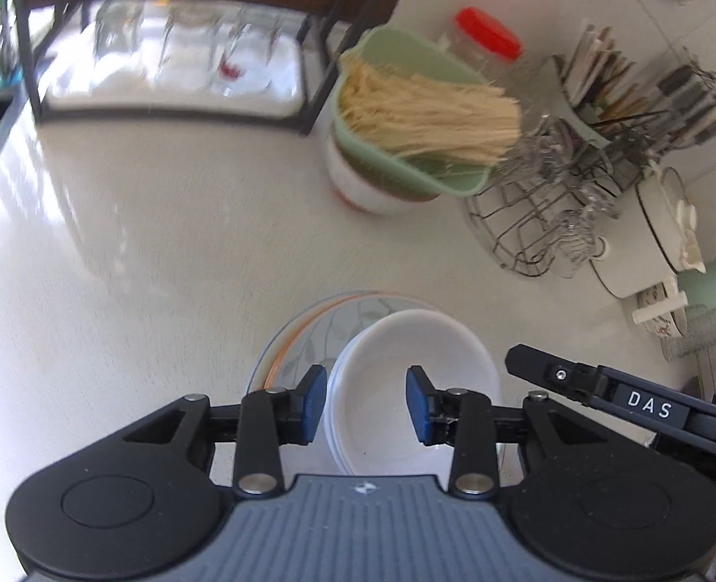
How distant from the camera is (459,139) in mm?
254

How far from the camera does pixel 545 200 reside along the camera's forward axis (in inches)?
20.46

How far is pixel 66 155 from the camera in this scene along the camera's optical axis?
226 millimetres

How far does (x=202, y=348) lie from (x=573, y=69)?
52.2 centimetres

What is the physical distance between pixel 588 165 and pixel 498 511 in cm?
76.2

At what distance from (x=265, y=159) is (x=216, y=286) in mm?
131

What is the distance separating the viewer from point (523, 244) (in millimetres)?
438

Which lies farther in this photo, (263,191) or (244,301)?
(263,191)

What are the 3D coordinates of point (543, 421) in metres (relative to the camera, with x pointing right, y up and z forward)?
(0.047, -0.033, 0.081)

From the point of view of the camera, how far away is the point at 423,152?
0.858 feet

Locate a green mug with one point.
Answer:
(711,290)

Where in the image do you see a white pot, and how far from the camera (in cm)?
(657, 236), 40.9 cm

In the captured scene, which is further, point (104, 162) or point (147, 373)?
point (104, 162)

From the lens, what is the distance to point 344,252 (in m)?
0.32

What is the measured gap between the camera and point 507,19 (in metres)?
0.36

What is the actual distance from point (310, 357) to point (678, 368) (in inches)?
35.56

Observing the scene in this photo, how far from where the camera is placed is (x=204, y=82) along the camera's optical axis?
30.0cm

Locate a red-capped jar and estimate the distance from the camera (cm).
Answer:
[485, 34], 31.9 cm

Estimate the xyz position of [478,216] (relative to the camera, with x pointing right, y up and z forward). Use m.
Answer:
(0.141, 0.087, 0.410)

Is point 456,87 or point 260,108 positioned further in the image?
point 260,108
